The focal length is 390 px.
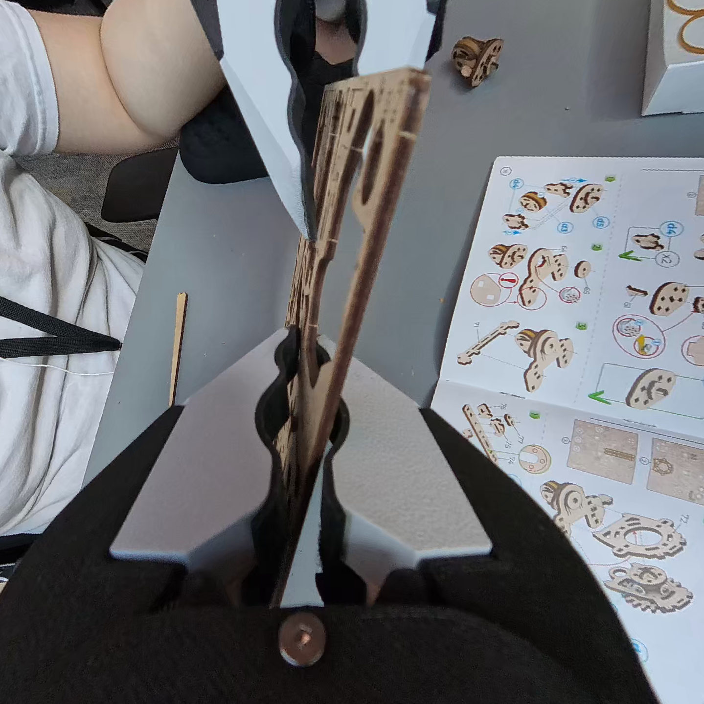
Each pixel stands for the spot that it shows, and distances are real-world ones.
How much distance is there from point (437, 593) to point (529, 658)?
13 millimetres

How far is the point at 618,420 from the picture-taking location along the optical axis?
221 mm

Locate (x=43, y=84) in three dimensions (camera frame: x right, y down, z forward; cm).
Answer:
(-23.2, -20.0, 27.7)

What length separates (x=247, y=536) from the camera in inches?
2.59

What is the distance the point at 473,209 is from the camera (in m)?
0.27

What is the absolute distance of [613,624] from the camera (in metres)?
0.06

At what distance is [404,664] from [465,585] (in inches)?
0.68

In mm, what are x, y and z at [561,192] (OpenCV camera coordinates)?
(123, -96, 257)

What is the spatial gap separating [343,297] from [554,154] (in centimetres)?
15.7

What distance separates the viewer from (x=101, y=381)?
0.34 meters

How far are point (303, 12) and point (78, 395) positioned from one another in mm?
338

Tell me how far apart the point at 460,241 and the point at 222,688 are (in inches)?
10.42

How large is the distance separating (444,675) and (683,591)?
0.21 metres

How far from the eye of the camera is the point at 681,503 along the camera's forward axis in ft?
0.66

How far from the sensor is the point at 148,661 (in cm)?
4.4

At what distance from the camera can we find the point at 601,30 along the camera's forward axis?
0.28 m

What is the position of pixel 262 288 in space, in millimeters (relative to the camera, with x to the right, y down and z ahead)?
(-71, -48, 300)

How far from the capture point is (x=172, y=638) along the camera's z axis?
0.05 meters
